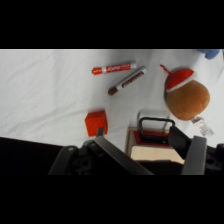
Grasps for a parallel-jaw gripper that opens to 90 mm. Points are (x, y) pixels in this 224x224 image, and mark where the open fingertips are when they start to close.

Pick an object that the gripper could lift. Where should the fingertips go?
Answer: [[112, 61], [114, 76]]

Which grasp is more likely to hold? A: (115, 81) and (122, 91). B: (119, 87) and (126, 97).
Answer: A

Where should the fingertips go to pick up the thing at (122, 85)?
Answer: [[123, 76], [130, 87]]

